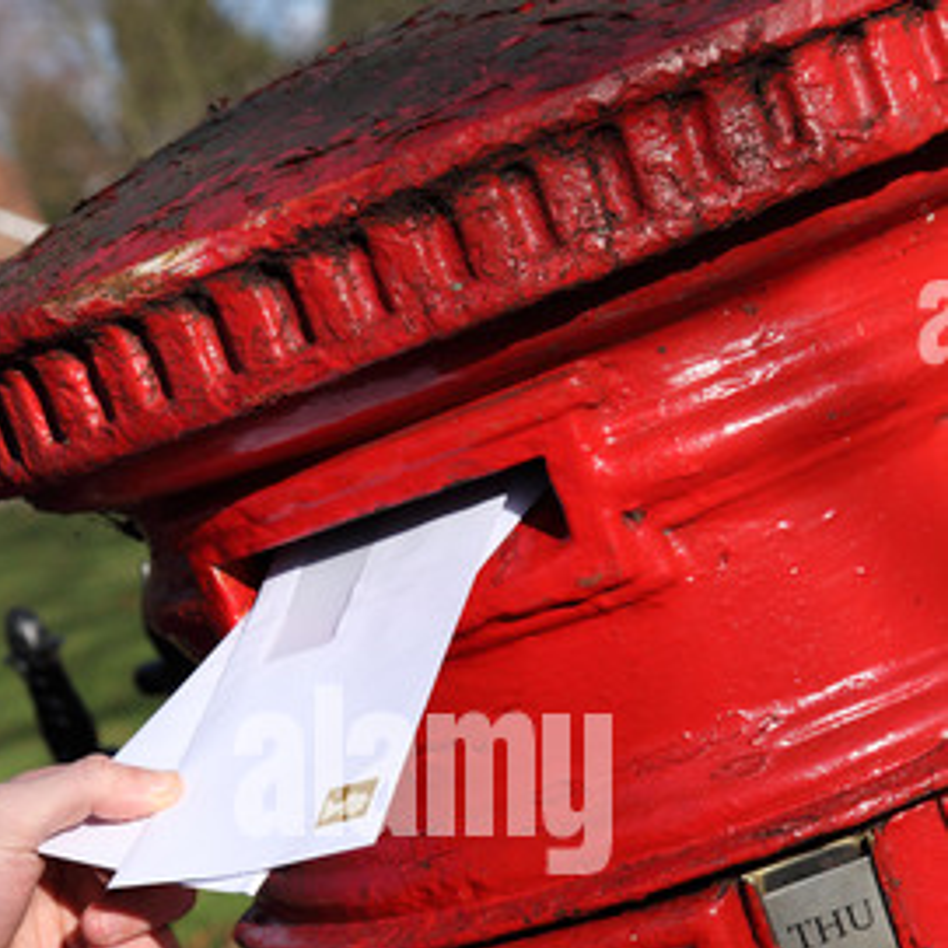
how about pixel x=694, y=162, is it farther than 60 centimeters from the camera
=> yes
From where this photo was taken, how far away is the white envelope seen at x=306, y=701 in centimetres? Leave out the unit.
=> 92.4
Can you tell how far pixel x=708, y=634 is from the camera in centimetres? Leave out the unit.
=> 88.1
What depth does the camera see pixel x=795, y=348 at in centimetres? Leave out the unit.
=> 85.7
